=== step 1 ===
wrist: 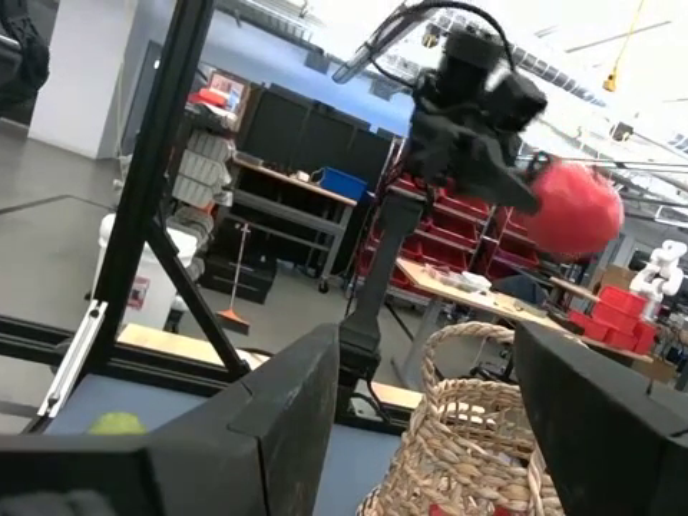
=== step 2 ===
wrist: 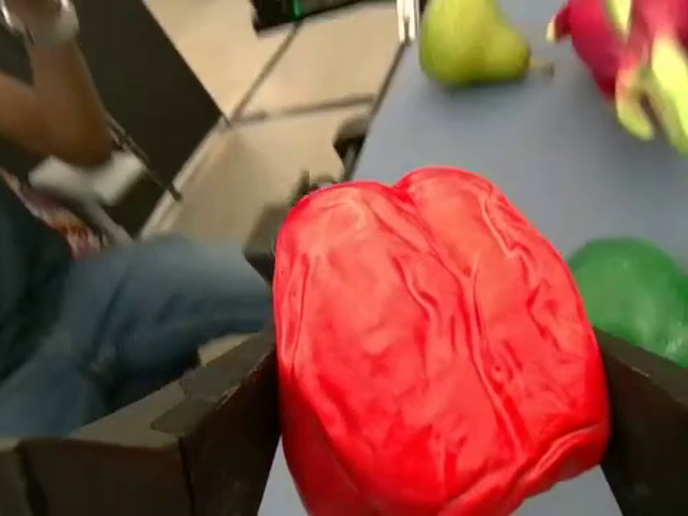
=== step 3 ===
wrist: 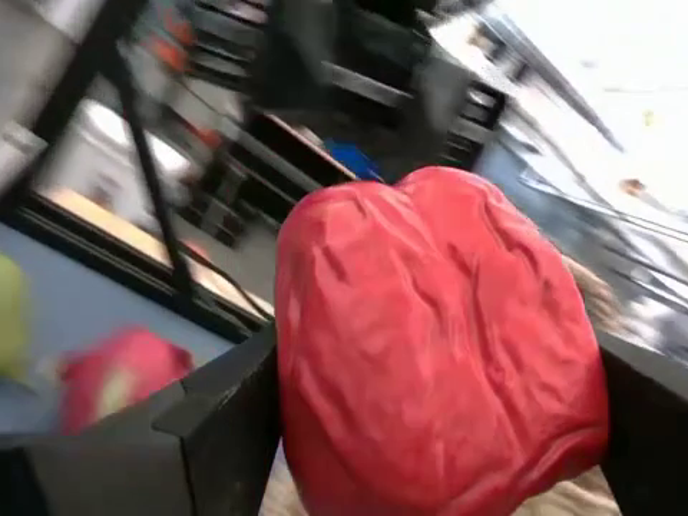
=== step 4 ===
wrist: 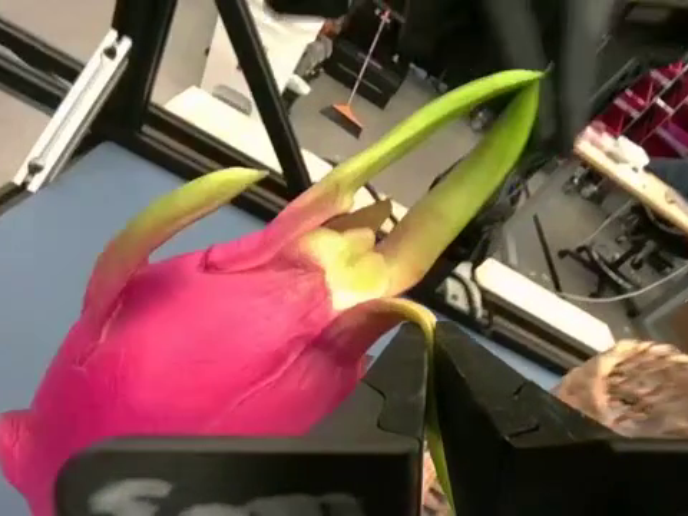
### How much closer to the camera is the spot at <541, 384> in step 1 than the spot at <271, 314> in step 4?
2.8 centimeters

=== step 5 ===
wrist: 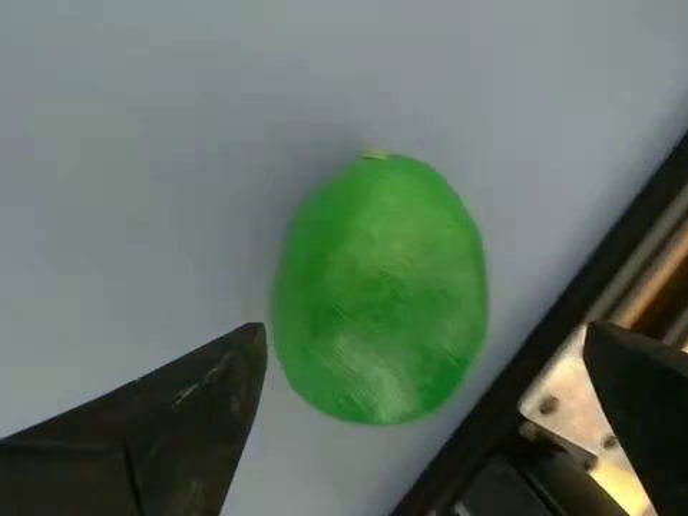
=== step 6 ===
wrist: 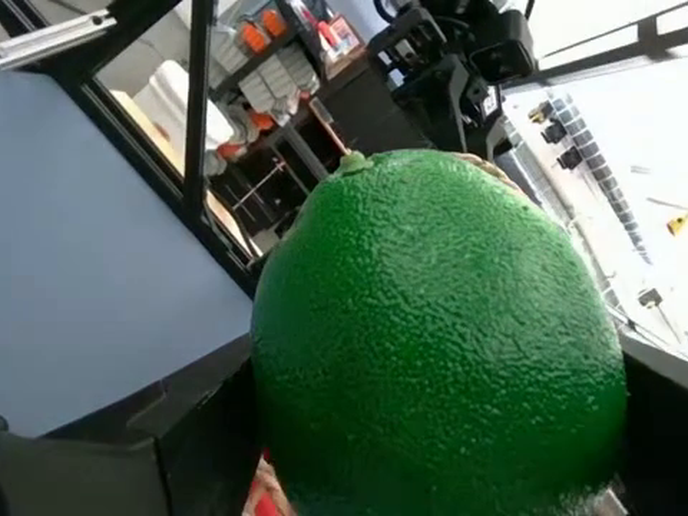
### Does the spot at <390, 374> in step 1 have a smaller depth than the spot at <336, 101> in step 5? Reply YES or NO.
NO

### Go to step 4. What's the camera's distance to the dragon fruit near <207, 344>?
11.2 centimeters

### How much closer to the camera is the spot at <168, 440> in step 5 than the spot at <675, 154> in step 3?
380.1 centimeters

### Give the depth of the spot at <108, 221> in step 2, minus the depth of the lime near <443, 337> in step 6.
90.3 centimeters

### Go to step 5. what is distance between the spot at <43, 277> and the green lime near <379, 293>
10.1 centimeters

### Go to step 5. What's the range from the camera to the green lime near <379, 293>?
11.6 centimeters

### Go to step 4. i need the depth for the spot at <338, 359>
11.5 centimeters

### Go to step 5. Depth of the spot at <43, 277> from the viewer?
14.3 centimeters

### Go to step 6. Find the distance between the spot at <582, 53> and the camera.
242.2 centimeters

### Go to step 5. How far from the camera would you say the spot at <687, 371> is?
7.2 centimeters

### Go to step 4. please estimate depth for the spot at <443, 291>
52.3 centimeters

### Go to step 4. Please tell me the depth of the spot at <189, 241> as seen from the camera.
43.0 centimeters

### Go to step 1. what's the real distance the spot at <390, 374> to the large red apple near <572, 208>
289.6 centimeters

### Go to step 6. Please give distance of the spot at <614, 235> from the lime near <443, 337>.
475.2 centimeters

